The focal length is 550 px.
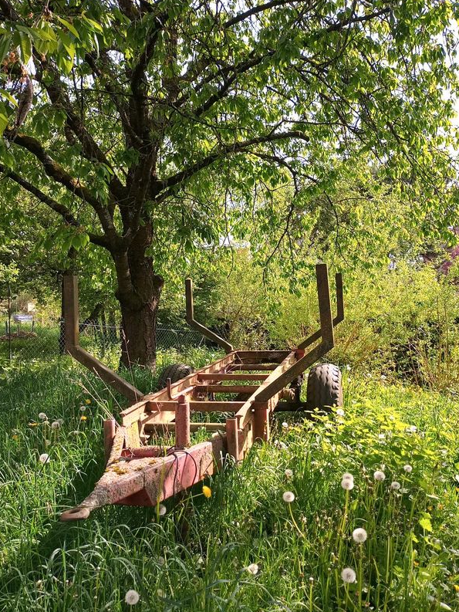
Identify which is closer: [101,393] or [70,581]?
[70,581]

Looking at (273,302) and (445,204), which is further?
(273,302)

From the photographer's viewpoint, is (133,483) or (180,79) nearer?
(133,483)

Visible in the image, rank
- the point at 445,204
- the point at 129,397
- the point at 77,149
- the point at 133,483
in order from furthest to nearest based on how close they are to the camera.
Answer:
the point at 445,204 > the point at 77,149 > the point at 129,397 > the point at 133,483

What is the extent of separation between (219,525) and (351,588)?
858 millimetres

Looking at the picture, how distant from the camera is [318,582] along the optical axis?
2.37m

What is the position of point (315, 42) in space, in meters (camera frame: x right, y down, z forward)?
(0.82, -2.50, 5.32)

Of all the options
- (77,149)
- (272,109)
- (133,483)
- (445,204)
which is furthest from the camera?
(272,109)

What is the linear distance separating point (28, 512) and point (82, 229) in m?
3.32

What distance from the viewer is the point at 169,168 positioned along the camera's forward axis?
31.5 ft

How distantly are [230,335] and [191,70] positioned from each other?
8692mm

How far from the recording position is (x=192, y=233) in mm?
6413

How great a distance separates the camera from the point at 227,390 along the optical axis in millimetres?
5039

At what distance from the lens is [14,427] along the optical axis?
199 inches

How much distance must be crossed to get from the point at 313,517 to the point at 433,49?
5140mm

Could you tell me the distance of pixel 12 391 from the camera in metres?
6.39

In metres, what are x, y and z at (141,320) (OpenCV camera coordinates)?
(-1.25, 0.21, 7.92)

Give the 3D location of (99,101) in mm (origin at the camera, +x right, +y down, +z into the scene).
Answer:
(-1383, -2171, 6017)

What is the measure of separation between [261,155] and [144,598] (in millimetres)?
6785

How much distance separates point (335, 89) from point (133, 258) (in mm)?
3630

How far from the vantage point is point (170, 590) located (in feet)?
7.67

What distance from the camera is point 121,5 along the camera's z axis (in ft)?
23.0

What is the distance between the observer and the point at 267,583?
2452 mm
